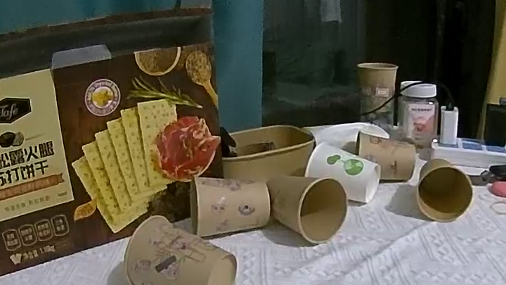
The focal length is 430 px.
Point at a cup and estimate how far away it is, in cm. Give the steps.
Location: (168, 262)
Edge pixels: (127, 244), (234, 280)
Apparent size = sqrt((234 - 127)^2 + (280 - 244)^2) = 113 px
Real size ≈ 10.3 cm
Distance = focal length * real size / apparent size = 430 * 10.3 / 113 = 39.2 cm
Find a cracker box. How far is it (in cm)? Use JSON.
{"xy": [79, 131], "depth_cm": 42.3}
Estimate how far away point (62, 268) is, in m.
0.43
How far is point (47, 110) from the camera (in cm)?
39.3
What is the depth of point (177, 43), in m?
0.47
